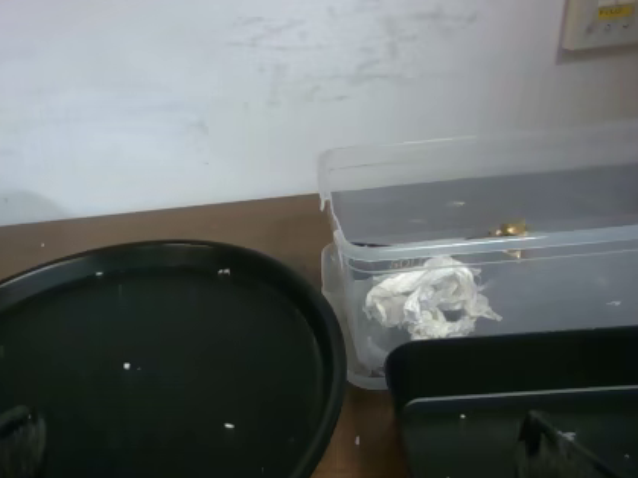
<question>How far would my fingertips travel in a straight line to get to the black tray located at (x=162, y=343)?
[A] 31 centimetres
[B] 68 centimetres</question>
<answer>A</answer>
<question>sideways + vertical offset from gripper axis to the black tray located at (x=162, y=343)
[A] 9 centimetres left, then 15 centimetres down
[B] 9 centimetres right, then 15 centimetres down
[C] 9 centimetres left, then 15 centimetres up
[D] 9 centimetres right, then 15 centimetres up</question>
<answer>A</answer>
